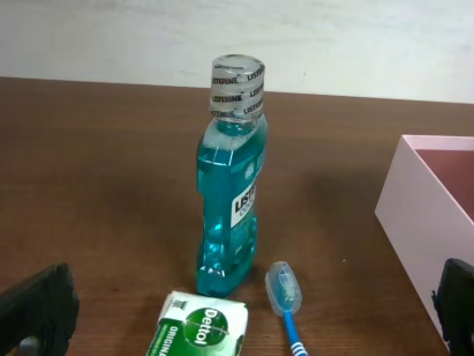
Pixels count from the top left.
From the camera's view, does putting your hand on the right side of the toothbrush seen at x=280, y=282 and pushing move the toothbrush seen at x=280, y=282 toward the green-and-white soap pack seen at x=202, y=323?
yes
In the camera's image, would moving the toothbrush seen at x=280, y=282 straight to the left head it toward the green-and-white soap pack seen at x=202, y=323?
yes
